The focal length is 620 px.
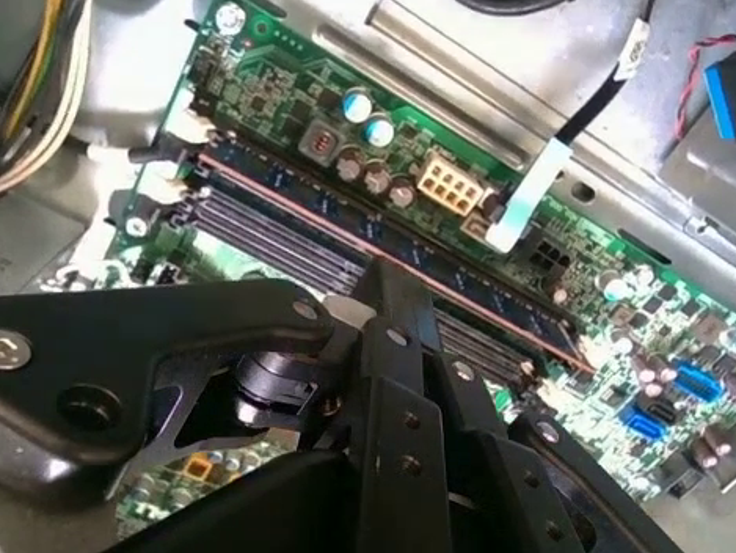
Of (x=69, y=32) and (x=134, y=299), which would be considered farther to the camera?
(x=69, y=32)

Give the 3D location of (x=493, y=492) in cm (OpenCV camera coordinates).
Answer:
(1.8, 3.1, 8.7)

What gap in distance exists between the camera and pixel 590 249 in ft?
0.700

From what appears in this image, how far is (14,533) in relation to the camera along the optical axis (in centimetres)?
6.0

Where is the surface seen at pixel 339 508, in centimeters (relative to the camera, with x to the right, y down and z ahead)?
(-0.4, 2.9, 7.7)

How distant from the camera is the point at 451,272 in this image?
0.637 ft

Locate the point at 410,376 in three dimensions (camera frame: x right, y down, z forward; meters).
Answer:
(0.007, 0.018, 0.108)

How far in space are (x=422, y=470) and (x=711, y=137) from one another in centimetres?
16.5

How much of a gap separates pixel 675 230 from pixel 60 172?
21.4 cm

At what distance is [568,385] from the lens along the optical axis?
0.238 meters

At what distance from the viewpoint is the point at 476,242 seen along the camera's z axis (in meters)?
0.211

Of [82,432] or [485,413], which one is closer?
[82,432]

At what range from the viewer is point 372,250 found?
176mm

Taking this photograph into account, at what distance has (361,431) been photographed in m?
0.087

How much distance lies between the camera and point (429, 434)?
90 mm

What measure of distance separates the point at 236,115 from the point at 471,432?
0.131m

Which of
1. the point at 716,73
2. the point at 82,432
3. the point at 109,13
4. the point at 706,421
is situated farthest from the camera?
the point at 706,421

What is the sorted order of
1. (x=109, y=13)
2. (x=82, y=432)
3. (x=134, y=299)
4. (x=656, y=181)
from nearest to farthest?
(x=82, y=432), (x=134, y=299), (x=109, y=13), (x=656, y=181)

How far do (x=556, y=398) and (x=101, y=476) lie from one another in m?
0.183

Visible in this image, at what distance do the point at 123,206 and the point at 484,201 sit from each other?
121 mm

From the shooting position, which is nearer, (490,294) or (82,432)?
(82,432)

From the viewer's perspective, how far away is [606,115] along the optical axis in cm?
20.9

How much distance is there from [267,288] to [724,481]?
219 mm
